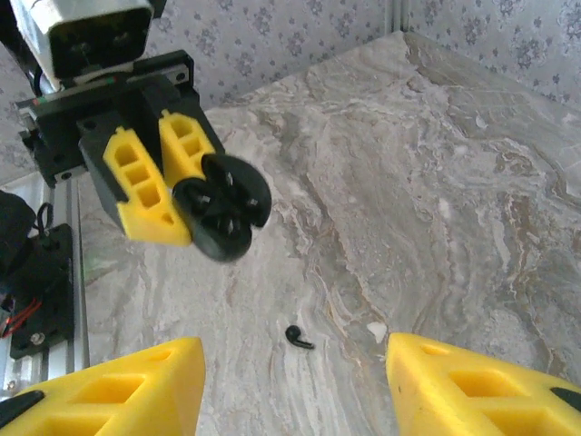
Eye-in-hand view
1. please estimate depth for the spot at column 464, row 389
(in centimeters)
about 7.1 centimeters
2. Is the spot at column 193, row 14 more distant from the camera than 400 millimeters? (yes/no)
yes
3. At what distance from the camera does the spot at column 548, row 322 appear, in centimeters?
about 32.9 centimeters
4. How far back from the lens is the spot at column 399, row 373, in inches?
about 3.3 inches
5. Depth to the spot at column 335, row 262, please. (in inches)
about 16.3 inches
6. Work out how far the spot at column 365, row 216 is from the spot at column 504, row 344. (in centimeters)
about 20.1 centimeters
